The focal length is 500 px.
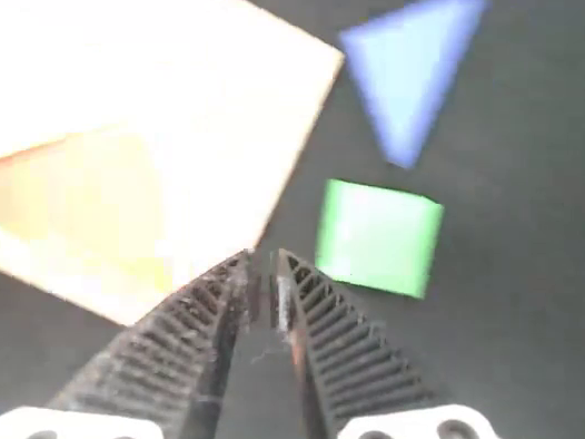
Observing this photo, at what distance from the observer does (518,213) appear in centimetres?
19.6

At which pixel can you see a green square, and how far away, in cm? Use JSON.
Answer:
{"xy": [378, 238], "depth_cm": 18.4}

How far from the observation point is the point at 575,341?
204 millimetres

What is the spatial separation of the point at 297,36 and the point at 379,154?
52 millimetres

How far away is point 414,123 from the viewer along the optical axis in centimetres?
18.1

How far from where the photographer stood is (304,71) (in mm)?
179

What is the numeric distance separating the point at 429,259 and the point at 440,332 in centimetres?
2.9

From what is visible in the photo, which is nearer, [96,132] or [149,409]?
[149,409]

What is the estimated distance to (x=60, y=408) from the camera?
0.080 meters

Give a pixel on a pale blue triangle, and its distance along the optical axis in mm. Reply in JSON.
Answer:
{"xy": [414, 64], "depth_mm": 177}

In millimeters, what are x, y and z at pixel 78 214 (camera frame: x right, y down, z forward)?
(-76, -2, 180)

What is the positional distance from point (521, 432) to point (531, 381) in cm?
2.1

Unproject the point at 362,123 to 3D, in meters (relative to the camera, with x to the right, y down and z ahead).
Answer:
(0.026, -0.036, 0.187)

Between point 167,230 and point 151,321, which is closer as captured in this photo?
point 151,321

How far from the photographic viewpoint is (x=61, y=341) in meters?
0.189

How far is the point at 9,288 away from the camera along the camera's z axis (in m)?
0.185

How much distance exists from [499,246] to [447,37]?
0.267 ft

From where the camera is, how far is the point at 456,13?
180 mm

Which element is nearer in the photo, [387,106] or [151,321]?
[151,321]
